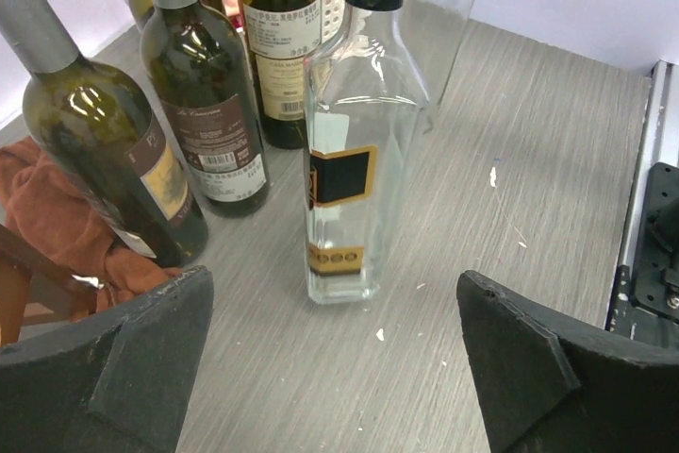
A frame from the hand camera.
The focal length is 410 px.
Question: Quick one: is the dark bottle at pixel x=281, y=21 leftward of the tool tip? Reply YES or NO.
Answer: YES.

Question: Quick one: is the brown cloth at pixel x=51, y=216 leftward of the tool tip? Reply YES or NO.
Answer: YES.

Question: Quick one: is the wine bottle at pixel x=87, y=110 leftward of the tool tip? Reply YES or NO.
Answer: YES.

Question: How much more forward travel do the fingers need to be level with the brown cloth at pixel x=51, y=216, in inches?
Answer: 6.8 inches.

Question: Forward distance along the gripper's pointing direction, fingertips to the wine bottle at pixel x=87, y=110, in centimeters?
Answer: 12.8 centimeters.

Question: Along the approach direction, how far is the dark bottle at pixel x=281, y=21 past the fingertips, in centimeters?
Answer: 27.1 centimeters.

